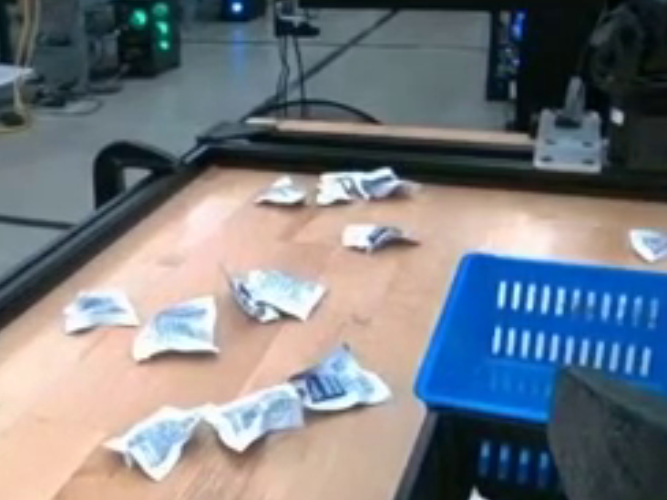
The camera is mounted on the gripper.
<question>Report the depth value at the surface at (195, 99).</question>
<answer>Roughly 4.093 meters from the viewpoint.</answer>
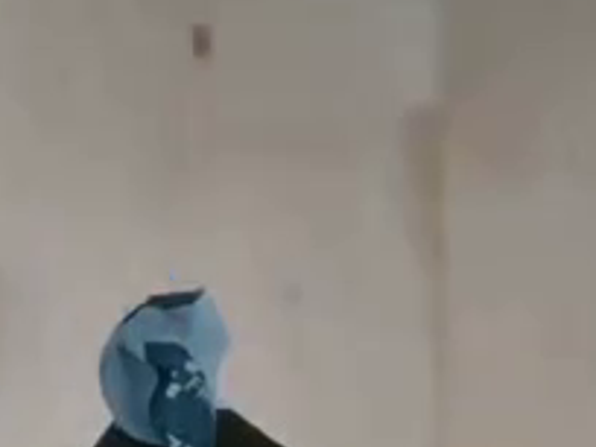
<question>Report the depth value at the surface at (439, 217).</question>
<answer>Roughly 0.168 meters from the viewpoint.</answer>
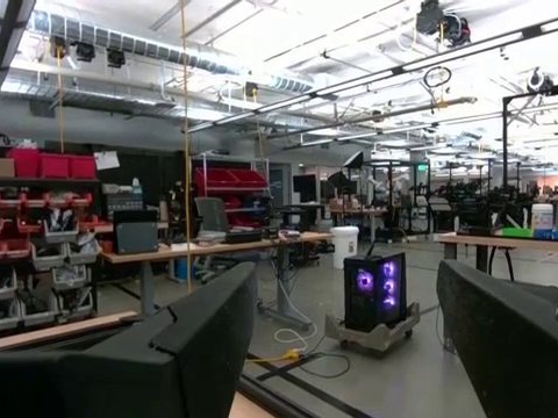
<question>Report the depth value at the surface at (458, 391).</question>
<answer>Roughly 1.695 meters from the viewpoint.</answer>
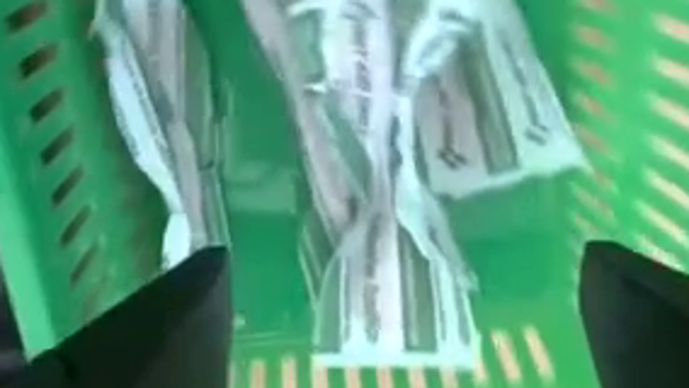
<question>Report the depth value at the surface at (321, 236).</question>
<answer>Roughly 0.156 meters from the viewpoint.</answer>
